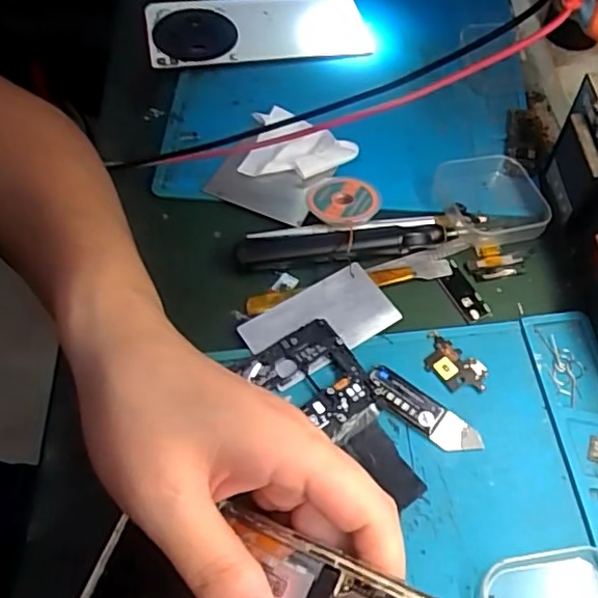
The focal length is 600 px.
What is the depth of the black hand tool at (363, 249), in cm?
35.8
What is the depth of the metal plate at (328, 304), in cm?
33.4
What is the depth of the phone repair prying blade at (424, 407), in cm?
31.1
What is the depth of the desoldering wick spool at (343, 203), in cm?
37.0
